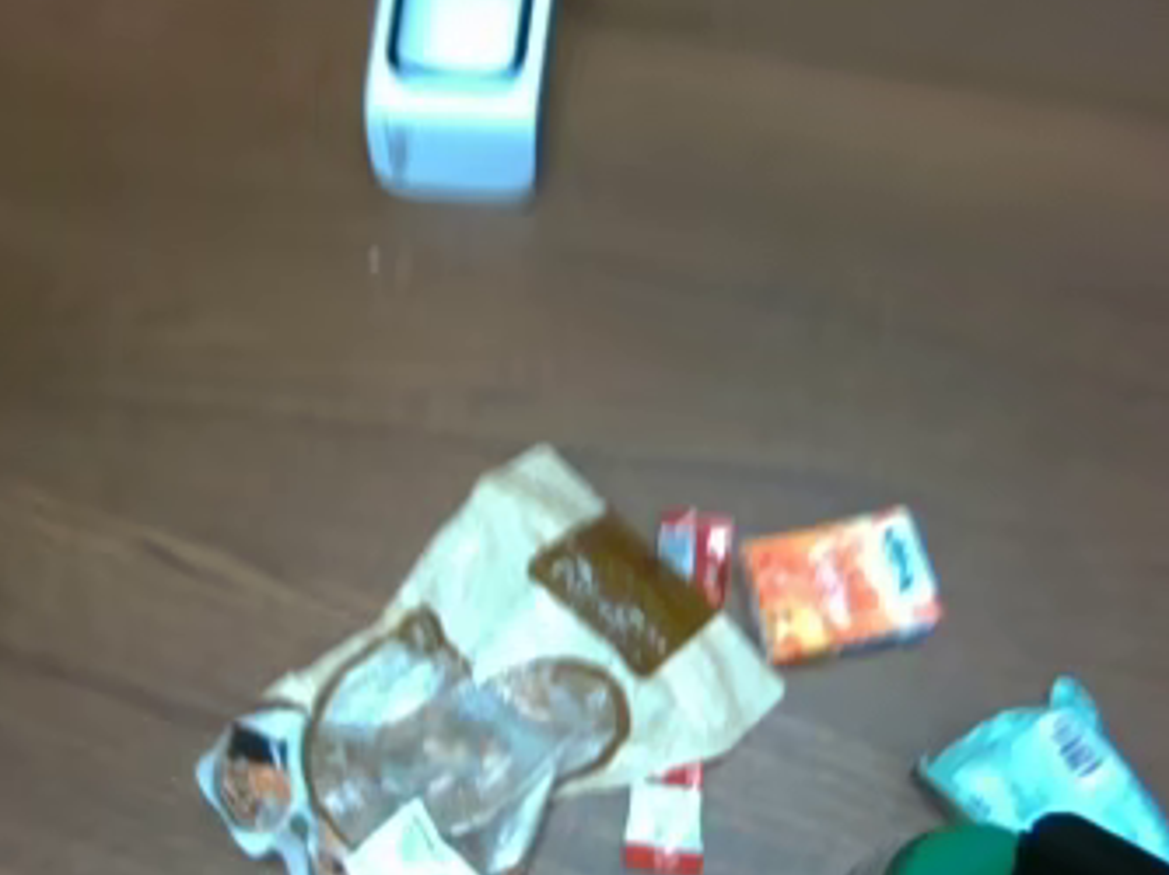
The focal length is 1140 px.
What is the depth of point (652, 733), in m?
0.468
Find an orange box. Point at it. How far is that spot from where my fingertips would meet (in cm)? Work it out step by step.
Where the fingertips would meet: pixel (466, 867), depth: about 9.5 cm
Orange box: pixel (841, 579), depth: about 48.8 cm
Forward = object depth - fingertip depth = 48.8 - 9.5 = 39.3 cm
Right of the fingertips: about 16.0 cm
Down from the fingertips: about 2.1 cm
Distance = sqrt(forward^2 + right^2 + down^2) = sqrt(39.3^2 + 16.0^2 + 2.1^2) = 42.5 cm
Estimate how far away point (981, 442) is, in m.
0.535
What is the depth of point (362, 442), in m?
0.567
